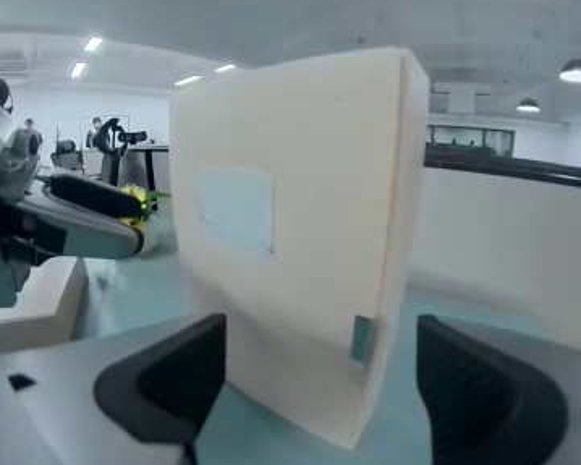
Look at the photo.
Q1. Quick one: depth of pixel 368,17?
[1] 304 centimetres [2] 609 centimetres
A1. 1

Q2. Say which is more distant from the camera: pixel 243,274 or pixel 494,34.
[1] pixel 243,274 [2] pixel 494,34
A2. 2

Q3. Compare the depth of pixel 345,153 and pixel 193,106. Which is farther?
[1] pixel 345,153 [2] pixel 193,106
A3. 2

